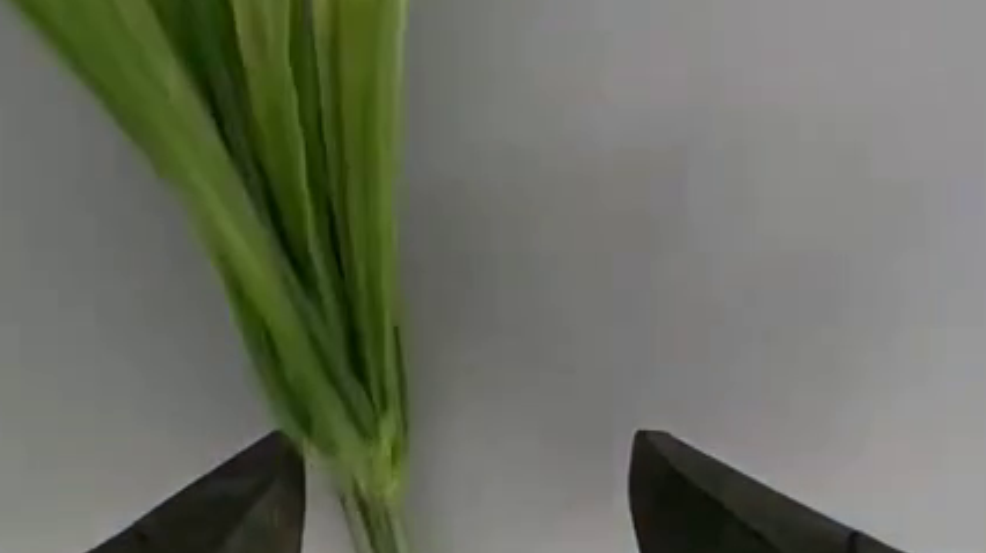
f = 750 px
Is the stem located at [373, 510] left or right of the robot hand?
left
